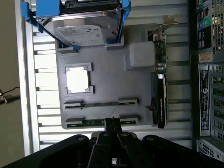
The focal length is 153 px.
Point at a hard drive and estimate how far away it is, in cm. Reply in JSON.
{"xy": [82, 33], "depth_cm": 22.6}
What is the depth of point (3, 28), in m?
1.146
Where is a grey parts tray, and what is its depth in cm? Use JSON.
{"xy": [109, 78], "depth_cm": 31.4}
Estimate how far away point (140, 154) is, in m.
0.082
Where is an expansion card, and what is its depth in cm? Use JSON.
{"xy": [160, 97], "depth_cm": 23.9}
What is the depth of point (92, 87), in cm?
30.6
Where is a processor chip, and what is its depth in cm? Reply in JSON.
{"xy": [78, 81], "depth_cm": 30.4}
